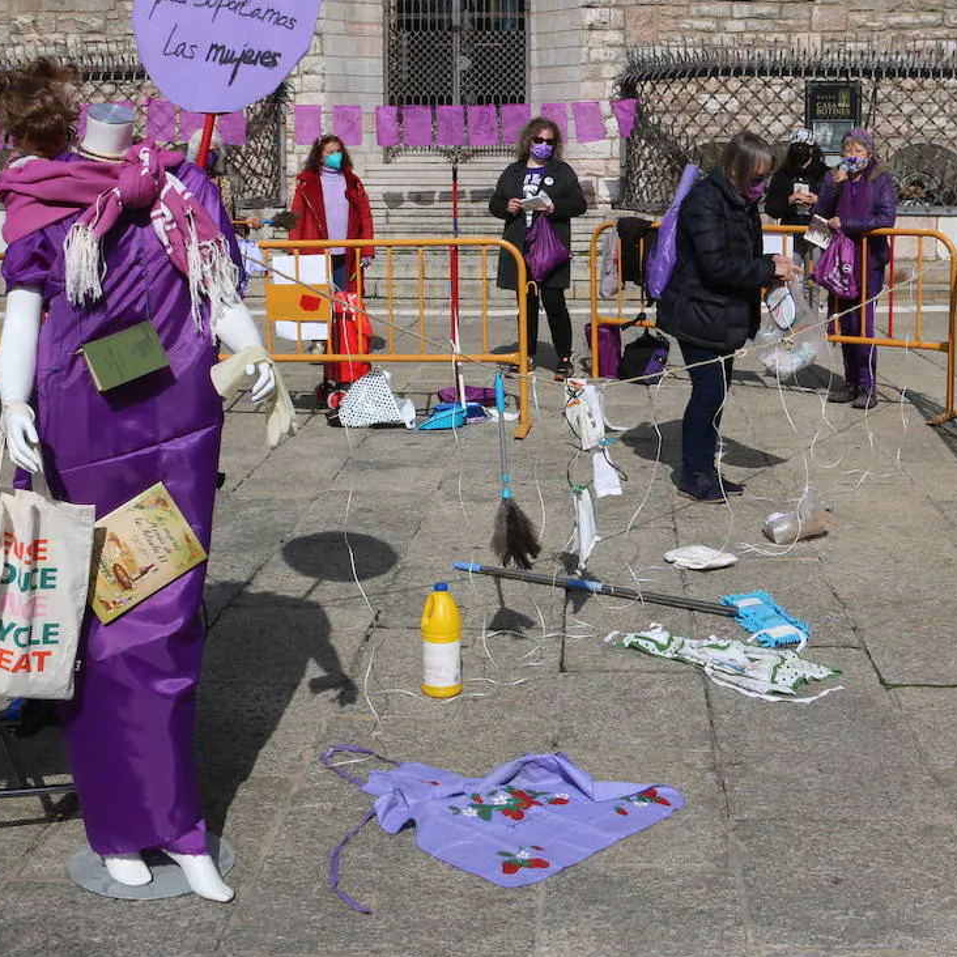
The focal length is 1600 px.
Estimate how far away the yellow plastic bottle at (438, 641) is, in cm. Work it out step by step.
Edge pixels: (441, 582), (440, 699)
Real size ≈ 36.5 cm
Apparent size = √((441 − 440)² + (699 − 582)²) = 117 px
Depth = focal length × real size ÷ apparent size = 1600 × 36.5 ÷ 117 = 499.1 cm
